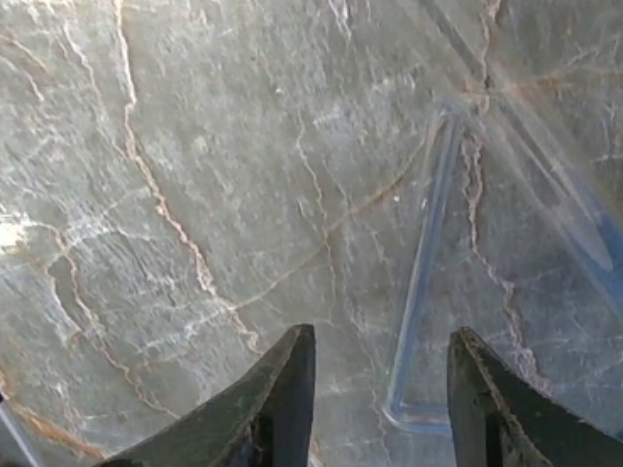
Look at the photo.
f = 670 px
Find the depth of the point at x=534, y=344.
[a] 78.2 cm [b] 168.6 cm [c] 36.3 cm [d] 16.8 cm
d
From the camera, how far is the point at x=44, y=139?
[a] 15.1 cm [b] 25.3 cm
a
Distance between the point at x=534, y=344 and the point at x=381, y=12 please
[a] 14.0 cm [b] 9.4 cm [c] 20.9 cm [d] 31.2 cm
b
